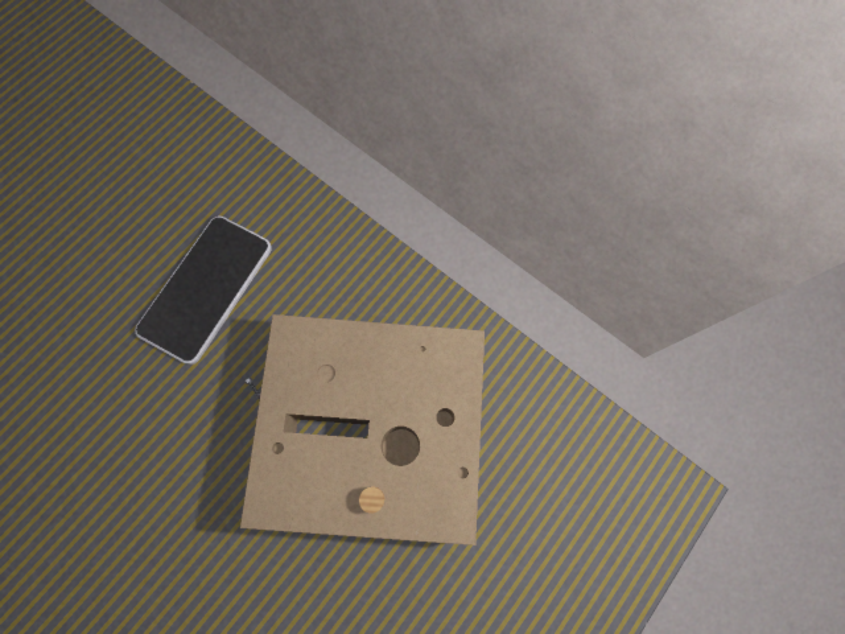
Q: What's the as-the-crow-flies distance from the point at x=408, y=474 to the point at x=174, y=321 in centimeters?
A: 27.6cm.
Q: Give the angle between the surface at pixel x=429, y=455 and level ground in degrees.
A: 0°.
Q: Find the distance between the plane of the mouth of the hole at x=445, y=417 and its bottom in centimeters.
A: 2.6cm.
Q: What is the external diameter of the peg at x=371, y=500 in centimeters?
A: 2.0cm.
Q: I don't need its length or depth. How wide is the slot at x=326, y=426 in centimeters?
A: 1.6cm.
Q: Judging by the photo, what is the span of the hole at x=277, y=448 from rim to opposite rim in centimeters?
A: 1.0cm.
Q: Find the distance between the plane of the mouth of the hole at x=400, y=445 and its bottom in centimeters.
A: 4.0cm.
